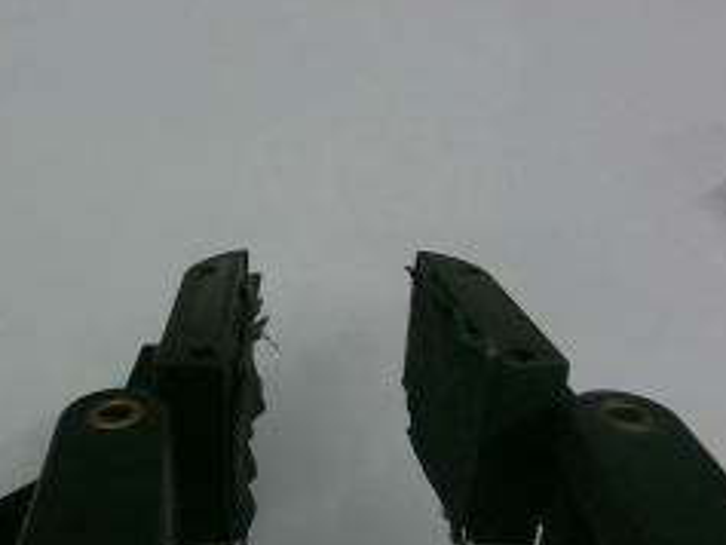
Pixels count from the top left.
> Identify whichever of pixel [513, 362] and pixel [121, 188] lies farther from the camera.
Pixel [121, 188]
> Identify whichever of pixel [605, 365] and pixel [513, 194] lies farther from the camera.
Pixel [513, 194]
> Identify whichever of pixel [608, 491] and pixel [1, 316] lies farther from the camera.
Pixel [1, 316]
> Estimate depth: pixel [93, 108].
198 millimetres
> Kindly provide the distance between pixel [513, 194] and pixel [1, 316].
144 millimetres
